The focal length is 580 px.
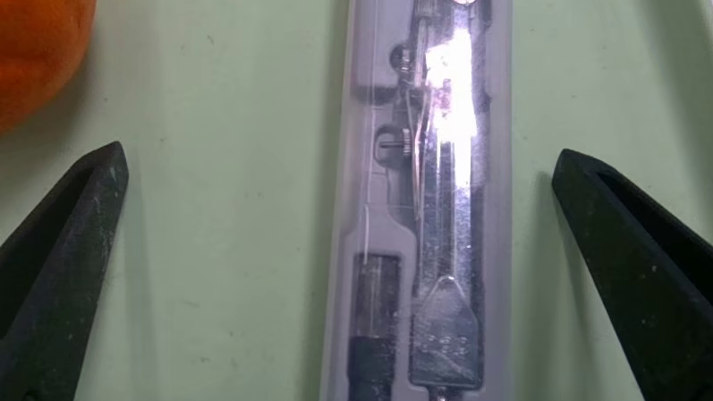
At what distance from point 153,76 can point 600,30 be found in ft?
0.358

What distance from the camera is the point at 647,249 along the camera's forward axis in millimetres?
96

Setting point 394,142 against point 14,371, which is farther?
point 394,142

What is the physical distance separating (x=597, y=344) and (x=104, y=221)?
0.106 metres

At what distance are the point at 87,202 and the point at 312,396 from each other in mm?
62

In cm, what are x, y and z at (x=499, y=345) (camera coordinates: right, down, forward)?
(2.8, 2.9, 11.8)

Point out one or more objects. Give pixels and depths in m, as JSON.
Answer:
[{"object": "flat grey case", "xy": [420, 196], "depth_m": 0.120}]

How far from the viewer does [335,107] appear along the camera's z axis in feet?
0.445

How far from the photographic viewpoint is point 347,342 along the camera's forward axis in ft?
0.374

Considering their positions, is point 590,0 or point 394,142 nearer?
point 394,142

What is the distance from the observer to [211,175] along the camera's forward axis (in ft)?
0.427

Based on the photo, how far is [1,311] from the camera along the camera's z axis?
0.076 metres

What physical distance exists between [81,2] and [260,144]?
0.049 m

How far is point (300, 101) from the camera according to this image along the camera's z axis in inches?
5.32

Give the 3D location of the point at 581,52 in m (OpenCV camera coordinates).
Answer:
(0.054, -0.036, 0.144)

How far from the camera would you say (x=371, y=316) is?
0.376 ft

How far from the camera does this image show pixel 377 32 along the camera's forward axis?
127 millimetres

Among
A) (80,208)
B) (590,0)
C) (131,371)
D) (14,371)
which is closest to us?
(14,371)
